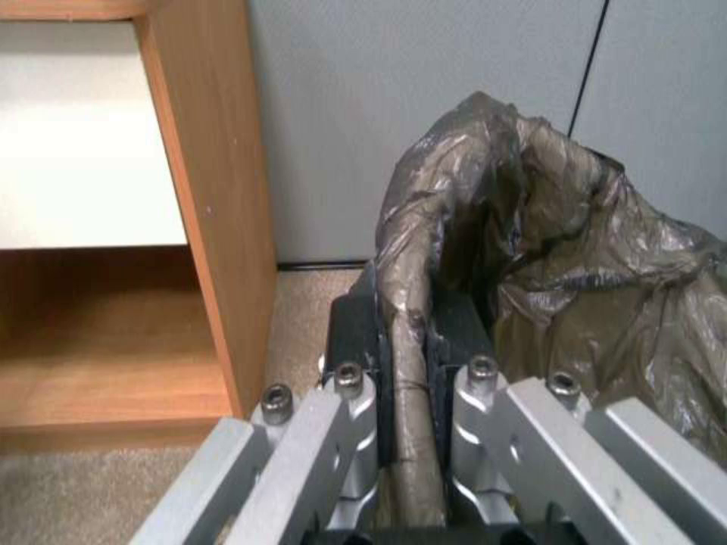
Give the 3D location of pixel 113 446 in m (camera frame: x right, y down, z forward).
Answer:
(-0.338, 0.174, 0.508)

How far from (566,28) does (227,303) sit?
1.835ft

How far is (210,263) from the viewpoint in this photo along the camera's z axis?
36.3 centimetres

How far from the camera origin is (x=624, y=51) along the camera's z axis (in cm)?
57.1

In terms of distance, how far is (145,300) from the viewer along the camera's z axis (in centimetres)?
61.8

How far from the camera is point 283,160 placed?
651 millimetres

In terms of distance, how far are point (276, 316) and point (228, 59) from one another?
1.177 ft

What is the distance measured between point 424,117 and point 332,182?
0.592 ft

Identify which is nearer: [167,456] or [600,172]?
[600,172]

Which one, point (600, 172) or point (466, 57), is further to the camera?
point (466, 57)

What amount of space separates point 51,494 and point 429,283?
1.933ft

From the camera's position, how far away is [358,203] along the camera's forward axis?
0.704m

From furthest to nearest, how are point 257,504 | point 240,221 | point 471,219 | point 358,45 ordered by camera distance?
point 358,45 > point 240,221 > point 471,219 > point 257,504

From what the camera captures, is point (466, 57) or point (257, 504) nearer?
point (257, 504)

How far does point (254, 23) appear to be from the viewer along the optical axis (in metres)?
0.530

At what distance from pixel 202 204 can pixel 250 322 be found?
0.199m

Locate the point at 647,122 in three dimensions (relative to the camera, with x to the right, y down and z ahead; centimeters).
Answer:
(49.1, -19.9, 63.4)

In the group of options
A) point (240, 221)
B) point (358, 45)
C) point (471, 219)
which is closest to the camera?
point (471, 219)

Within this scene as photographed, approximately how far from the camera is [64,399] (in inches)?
19.64

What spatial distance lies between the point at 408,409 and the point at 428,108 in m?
0.566

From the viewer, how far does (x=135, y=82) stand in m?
0.235

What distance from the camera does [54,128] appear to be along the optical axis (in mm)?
242

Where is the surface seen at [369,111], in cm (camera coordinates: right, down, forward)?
(1.4, -20.2, 61.0)
